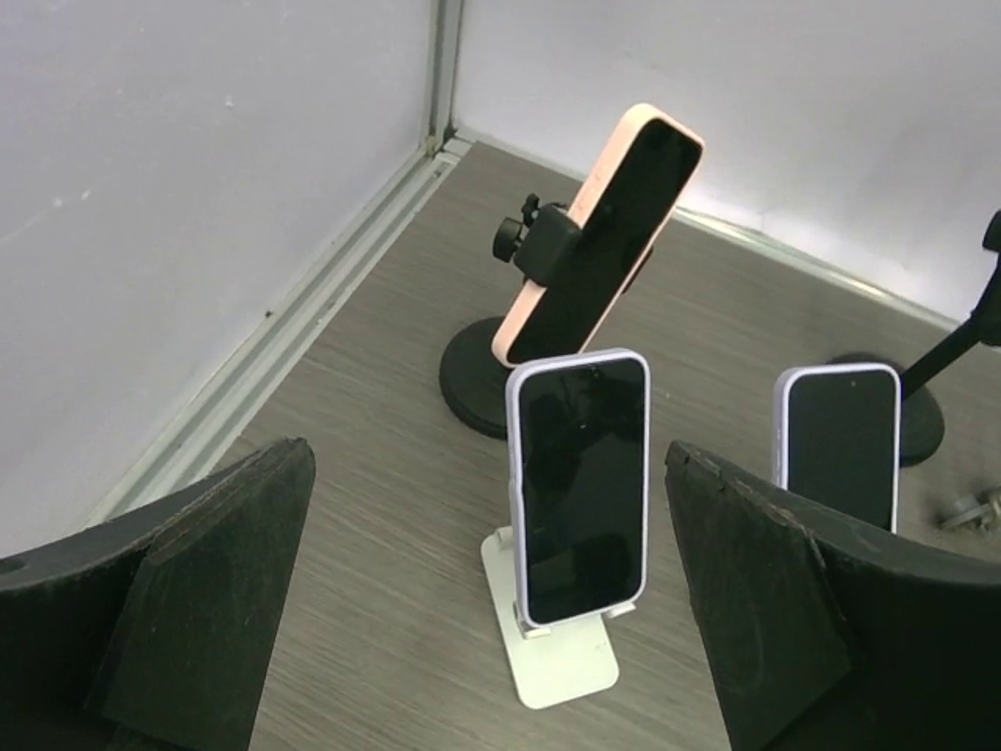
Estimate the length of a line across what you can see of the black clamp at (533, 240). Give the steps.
Actual size ≈ 3.7 cm
Endpoints: (517, 267), (557, 203)
Size in pixels = sqrt((557 - 517)^2 + (267 - 203)^2) = 75 px
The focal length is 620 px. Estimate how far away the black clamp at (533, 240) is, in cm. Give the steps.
Depth = focal length * actual size / size in pixels = 620 * 3.7 / 75 = 30.6 cm
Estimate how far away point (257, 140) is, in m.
0.433
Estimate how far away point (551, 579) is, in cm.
32.4
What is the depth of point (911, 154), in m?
0.555
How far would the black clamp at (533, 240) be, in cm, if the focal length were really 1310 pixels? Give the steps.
Depth = focal length * actual size / size in pixels = 1310 * 3.7 / 75 = 64.6 cm
